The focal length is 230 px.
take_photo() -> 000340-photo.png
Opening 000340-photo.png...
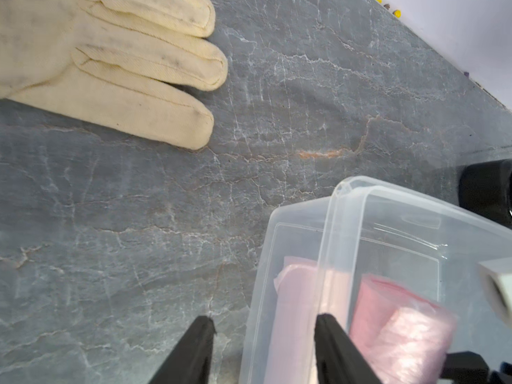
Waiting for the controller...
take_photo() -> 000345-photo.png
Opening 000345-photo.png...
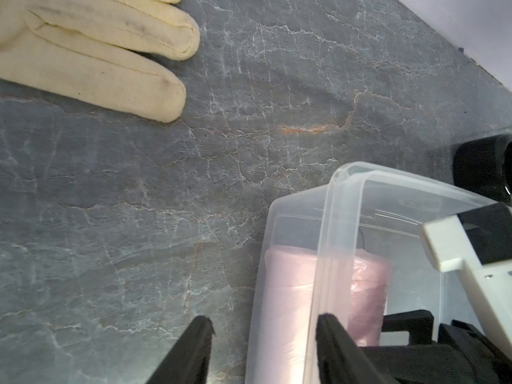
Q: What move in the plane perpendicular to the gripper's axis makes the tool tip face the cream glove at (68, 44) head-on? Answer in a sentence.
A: The horizontal and vertical correction to target the cream glove at (68, 44) is 10.5 cm to the left and 10.0 cm up.
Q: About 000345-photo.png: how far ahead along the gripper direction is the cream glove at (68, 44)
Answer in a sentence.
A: The approach-axis offset between the TCP and the cream glove at (68, 44) is 8.9 cm.
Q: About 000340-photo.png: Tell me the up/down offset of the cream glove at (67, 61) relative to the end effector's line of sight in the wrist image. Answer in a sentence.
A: In the gripper frame, the vertical correction needed to align with the cream glove at (67, 61) is 9.2 cm up.
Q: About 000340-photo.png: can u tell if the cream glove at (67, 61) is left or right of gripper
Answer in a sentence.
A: The side of the gripper that the cream glove at (67, 61) is on is the left.
